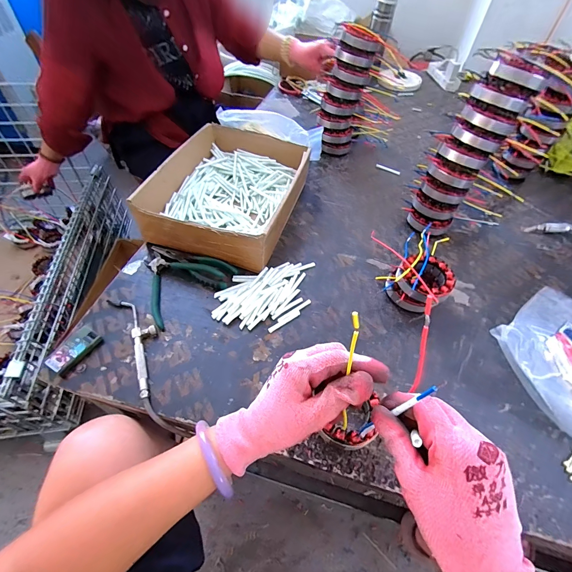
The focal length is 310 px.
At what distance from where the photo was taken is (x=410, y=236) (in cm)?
61.8

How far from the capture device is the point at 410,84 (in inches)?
43.62

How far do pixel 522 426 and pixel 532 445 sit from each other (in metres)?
0.023

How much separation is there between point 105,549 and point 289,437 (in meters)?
0.166

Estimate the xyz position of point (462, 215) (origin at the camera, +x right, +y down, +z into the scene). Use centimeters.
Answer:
(39.3, -15.6, 68.0)

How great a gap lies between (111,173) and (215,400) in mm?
1022

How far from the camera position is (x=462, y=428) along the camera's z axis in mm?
217

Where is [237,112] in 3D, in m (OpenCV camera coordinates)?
(-0.103, -0.366, 0.646)

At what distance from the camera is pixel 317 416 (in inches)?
9.77

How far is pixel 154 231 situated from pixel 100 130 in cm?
68.5

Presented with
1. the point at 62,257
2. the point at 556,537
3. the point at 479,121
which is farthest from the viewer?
the point at 62,257

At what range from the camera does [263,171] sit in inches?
26.48

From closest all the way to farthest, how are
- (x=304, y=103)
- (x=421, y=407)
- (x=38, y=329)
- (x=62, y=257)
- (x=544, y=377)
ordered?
(x=421, y=407) < (x=544, y=377) < (x=38, y=329) < (x=62, y=257) < (x=304, y=103)

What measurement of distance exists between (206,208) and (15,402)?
56.7 cm

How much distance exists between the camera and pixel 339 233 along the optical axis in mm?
625

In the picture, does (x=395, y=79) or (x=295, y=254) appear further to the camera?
(x=395, y=79)

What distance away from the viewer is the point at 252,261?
0.521 meters

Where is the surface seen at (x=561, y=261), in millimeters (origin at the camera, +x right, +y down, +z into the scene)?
(546, -49, 606)

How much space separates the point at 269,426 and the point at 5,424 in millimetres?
865

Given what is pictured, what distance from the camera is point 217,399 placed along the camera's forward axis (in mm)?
401

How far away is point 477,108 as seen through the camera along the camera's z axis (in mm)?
502

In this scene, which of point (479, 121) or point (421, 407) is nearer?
point (421, 407)

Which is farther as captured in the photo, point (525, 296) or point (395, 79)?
point (395, 79)
